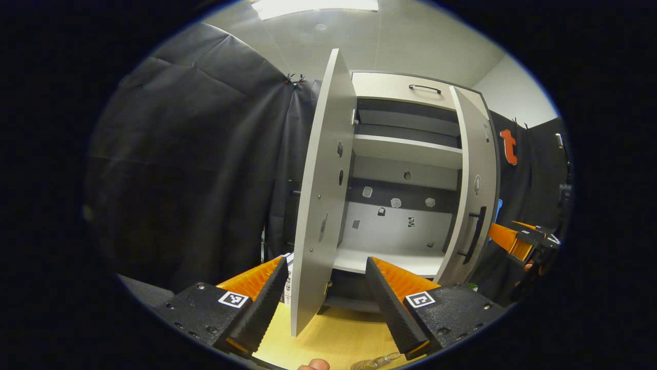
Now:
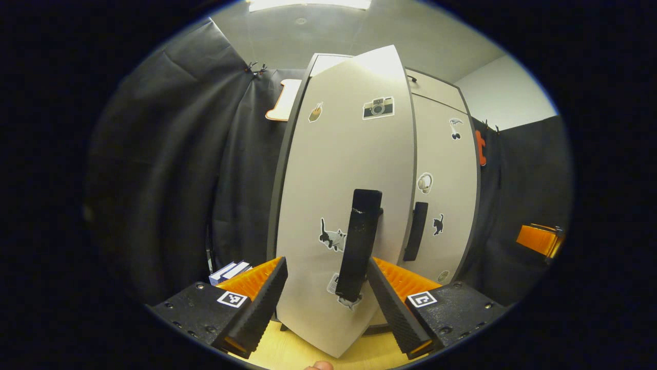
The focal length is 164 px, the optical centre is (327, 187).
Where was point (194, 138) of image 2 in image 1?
[252, 147]
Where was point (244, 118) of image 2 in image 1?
[293, 127]
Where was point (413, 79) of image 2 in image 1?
[438, 91]
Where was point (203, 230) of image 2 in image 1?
[260, 225]
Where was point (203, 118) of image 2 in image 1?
[257, 130]
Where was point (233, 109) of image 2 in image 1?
[282, 119]
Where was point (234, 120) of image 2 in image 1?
[285, 129]
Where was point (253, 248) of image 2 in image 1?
hidden
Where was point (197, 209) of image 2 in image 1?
[256, 207]
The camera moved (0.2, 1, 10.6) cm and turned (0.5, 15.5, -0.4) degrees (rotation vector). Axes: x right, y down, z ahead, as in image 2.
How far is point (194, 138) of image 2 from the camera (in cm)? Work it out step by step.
Match in image 1: (252, 147)
Lens distortion: too large to triangulate
Estimated depth ≈ 43.6 cm
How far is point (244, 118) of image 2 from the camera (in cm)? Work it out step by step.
Match in image 1: (293, 127)
Lens distortion: too large to triangulate
Estimated depth ≈ 68.8 cm
